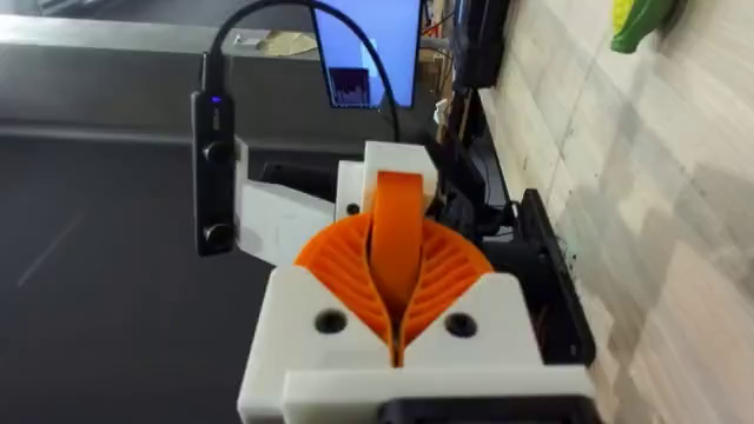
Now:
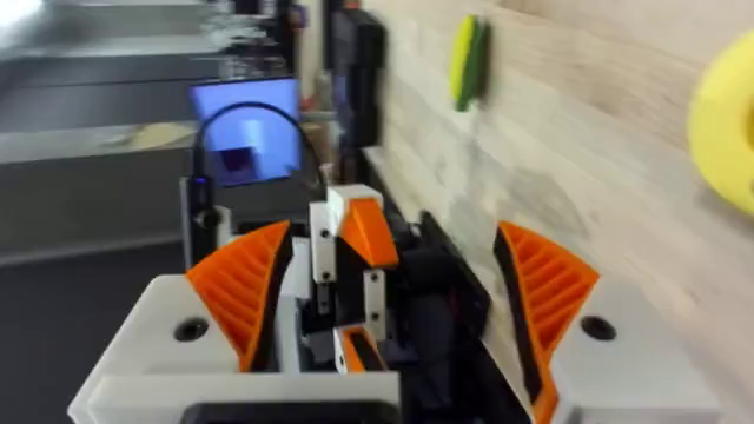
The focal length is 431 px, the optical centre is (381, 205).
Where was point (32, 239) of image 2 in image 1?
[173, 125]
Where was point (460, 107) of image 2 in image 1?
[622, 46]
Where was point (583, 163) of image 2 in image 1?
out of view
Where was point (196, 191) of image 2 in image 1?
[208, 113]
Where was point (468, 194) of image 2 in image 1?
[599, 186]
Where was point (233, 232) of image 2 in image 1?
[252, 177]
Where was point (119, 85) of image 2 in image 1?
out of view
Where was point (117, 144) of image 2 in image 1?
[250, 47]
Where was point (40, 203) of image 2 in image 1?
[182, 94]
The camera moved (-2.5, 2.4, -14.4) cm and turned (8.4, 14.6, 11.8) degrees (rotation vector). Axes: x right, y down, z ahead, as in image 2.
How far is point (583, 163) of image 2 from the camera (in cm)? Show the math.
Match in image 1: out of view, so can't triangulate
Depth: about 31.9 cm
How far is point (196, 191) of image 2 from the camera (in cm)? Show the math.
Match in image 1: (208, 113)
Lens distortion: small
With the camera's turn undone = (208, 113) rotated by (-8.4, -14.6, -11.8) degrees = (56, 223)
Shift in x = 56 - 196 = -140 px
Pixels from centre = 56 - 381 = -325 px
Depth = (focal length * move right - pixels from centre * move ahead) / shift = (431 * (-2.5) - (-325) * (-14.4)) / (-140) = (-1077.5 - 4680) / (-140) = -5757.5 / (-140) = 41.1 cm
